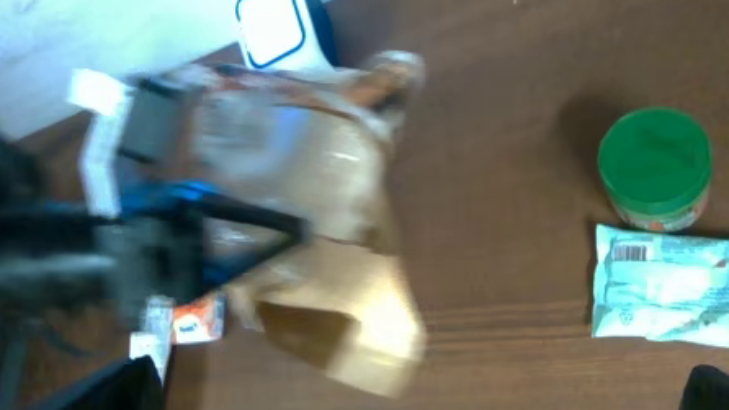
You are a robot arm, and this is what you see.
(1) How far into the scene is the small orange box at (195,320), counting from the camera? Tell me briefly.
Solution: From the lens, the small orange box at (195,320) is about 0.564 meters away.
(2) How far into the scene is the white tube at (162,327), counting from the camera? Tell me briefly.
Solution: From the lens, the white tube at (162,327) is about 0.579 meters away.
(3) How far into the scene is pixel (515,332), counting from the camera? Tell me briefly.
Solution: From the lens, pixel (515,332) is about 0.415 meters away.
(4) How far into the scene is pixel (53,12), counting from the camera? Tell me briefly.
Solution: From the lens, pixel (53,12) is about 0.660 meters away.
